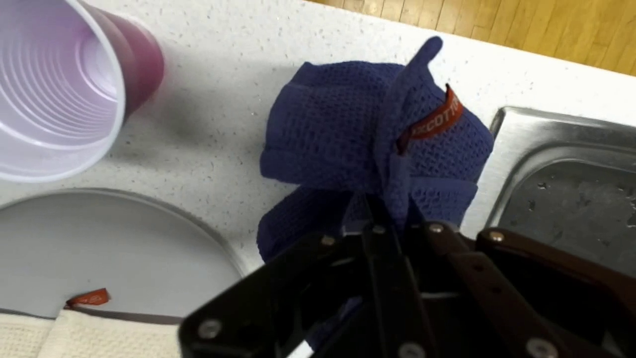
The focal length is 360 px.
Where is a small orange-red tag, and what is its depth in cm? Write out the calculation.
Location: (93, 299)
Edge pixels: (65, 307), (108, 294)
Size in pixels = √((108 - 65)² + (307 - 294)²) = 45 px
Real size ≈ 3.7 cm
Depth = focal length · real size / size in pixels = 360 · 3.7 / 45 = 29.6 cm
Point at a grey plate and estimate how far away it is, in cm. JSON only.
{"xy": [89, 240], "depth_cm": 30.4}
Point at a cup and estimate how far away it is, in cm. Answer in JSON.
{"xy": [82, 57], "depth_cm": 25.9}
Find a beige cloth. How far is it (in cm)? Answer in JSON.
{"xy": [82, 336], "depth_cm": 31.1}
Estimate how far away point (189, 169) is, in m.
0.29
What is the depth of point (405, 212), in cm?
13.8
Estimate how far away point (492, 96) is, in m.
0.30
